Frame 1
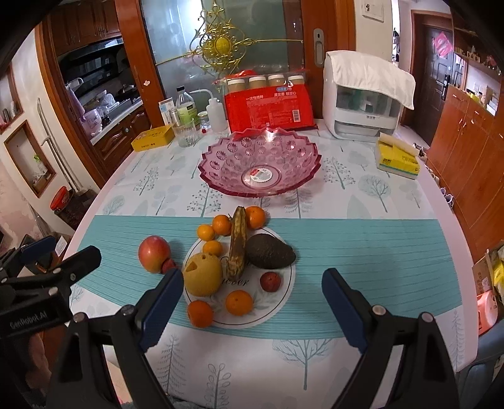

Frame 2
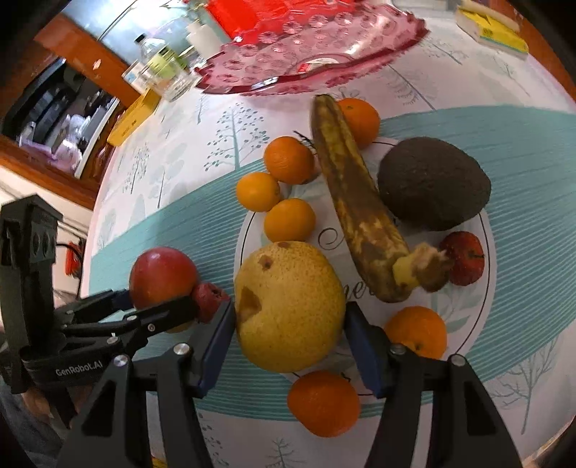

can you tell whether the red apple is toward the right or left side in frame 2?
left

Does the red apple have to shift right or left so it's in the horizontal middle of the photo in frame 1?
right

